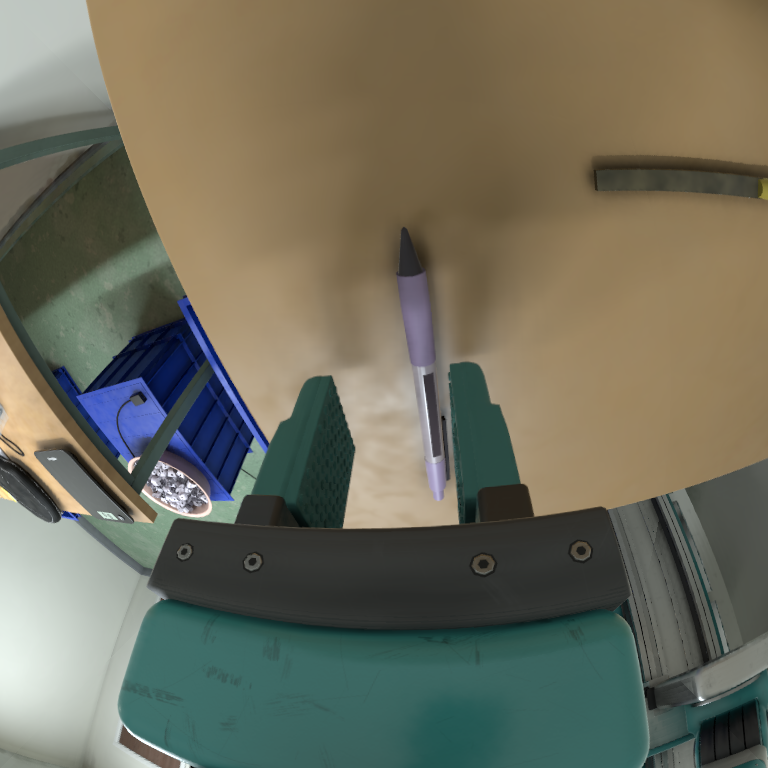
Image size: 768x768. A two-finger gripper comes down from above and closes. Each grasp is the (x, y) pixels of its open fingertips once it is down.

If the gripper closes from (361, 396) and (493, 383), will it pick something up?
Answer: Yes

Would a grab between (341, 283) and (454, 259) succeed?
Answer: No

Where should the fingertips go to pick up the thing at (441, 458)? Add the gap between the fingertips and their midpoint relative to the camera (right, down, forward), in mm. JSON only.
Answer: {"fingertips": [[389, 397], [465, 390]], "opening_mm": 33, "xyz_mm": [18, 4, 154]}

